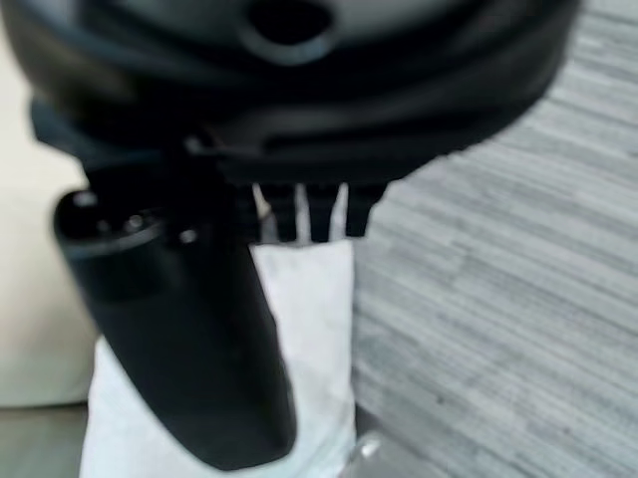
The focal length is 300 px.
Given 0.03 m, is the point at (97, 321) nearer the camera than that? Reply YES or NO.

NO

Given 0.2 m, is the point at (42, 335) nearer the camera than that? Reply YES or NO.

NO

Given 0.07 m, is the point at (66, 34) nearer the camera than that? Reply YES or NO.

YES

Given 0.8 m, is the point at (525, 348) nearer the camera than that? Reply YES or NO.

YES

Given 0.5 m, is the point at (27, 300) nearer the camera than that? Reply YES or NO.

YES

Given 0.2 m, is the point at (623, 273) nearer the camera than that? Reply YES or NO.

NO

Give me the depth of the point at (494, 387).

0.495 m

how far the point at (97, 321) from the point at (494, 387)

0.586 m

